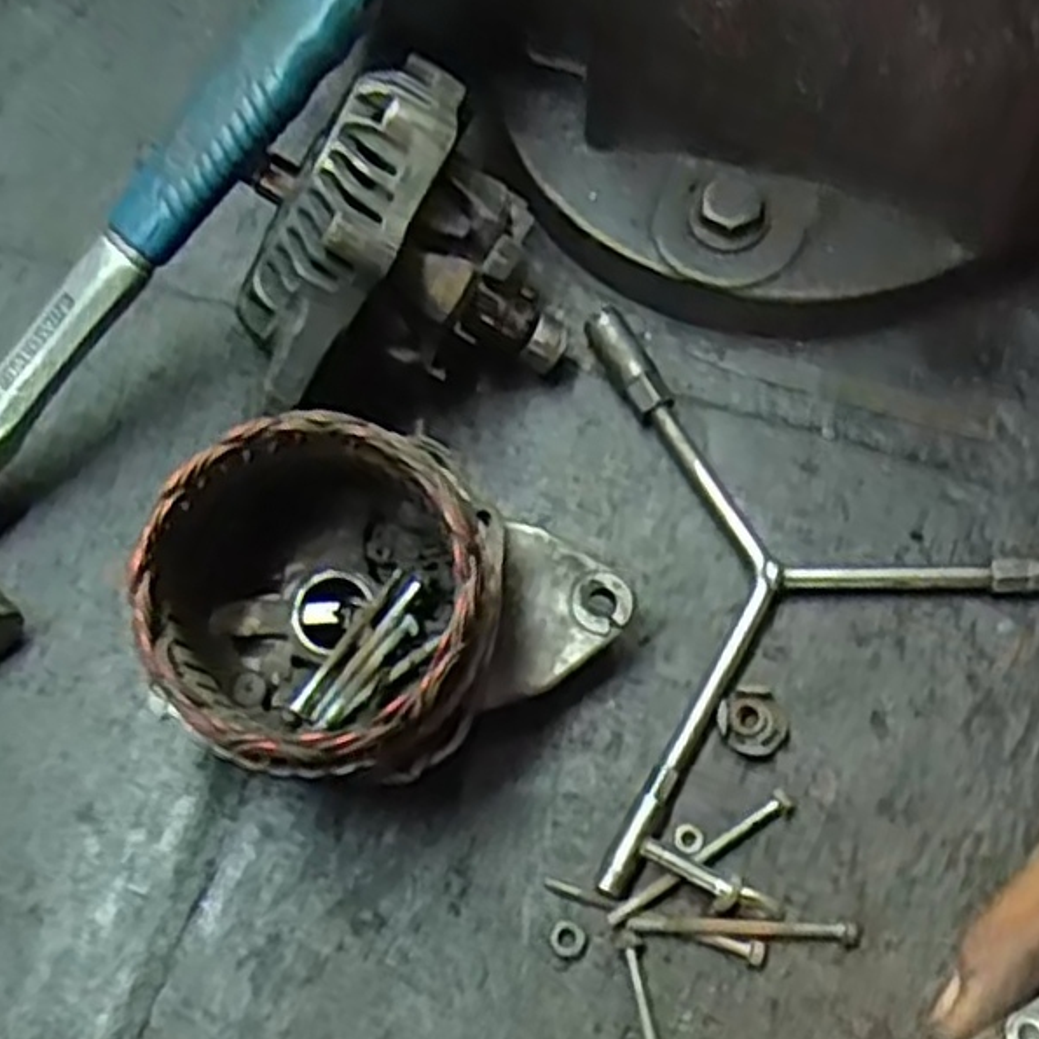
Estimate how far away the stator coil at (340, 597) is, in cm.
37.3
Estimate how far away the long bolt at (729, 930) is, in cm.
41.2
